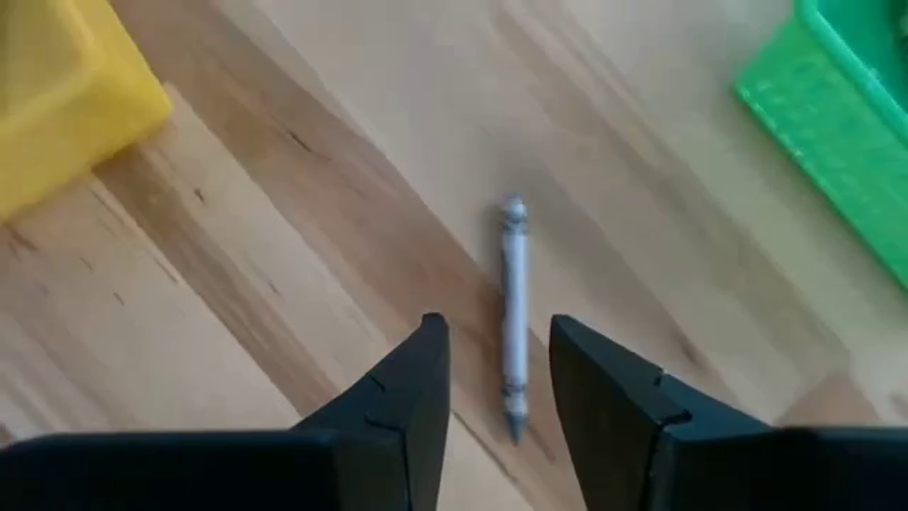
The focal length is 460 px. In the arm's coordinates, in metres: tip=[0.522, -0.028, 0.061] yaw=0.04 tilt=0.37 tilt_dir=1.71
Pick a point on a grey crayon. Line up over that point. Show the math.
Grey crayon: at (512, 315)
Going straight down, the gripper lands at: (498, 305)
Gap right in the image ~ 0.005 m
Gap up in the image ~ -0.003 m
Image right, in the arm's axes = (cos(yaw), sin(yaw)) = (cos(0.04), sin(0.04)) = (0.999, 0.040)
Image up, in the arm's axes = (-sin(yaw), cos(yaw)) = (-0.040, 0.999)
Move = gap right * image right + gap up * image up = 0.005 * (0.999, 0.040) + (-0.003) * (-0.040, 0.999) = (0.005, -0.003) m
Target = tip + move = (0.522, -0.028) + (0.005, -0.003) = (0.527, -0.031) m
Distance to move = sqrt(0.005**2 + (-0.003)**2) = 0.006 m
Lined up before the move (within 0.02 m)? 0.006 < 0.02, so yes
